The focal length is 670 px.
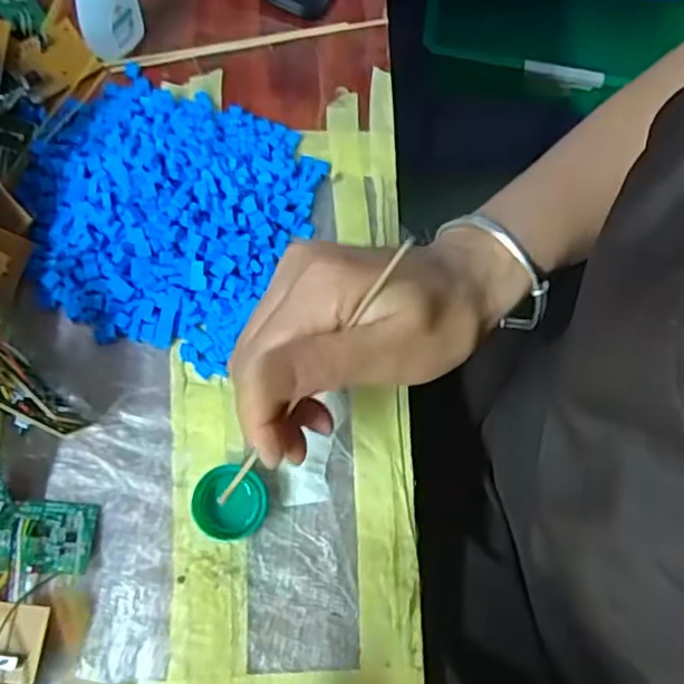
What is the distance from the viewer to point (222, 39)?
1.332ft

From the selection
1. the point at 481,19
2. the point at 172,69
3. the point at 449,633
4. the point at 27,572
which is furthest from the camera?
the point at 481,19

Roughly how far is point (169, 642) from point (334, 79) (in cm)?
31.2

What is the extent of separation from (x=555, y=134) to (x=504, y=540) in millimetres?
808

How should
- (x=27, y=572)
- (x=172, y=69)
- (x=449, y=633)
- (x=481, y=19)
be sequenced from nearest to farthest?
1. (x=27, y=572)
2. (x=449, y=633)
3. (x=172, y=69)
4. (x=481, y=19)

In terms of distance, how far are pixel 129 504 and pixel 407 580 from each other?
13.1 cm

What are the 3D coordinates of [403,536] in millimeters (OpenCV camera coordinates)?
(28, 90, 313)

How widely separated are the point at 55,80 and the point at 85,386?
0.598ft

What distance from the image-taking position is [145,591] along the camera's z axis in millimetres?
297

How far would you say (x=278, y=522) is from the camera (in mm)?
310

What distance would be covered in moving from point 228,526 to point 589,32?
947mm

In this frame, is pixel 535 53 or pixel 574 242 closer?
pixel 574 242

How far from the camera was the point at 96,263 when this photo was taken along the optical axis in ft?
1.10

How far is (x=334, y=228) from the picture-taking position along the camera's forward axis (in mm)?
361

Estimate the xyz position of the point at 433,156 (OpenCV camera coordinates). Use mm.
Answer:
(150, -303, 1099)

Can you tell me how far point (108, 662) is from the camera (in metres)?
0.29

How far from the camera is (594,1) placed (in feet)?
3.01

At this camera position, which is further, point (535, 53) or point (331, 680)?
point (535, 53)

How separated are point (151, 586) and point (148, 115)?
0.801 feet

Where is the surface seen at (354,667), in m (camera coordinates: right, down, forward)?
(0.005, 0.140, 0.291)

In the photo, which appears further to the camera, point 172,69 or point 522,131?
point 522,131

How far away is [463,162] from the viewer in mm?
1109

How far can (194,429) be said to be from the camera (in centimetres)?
32.1
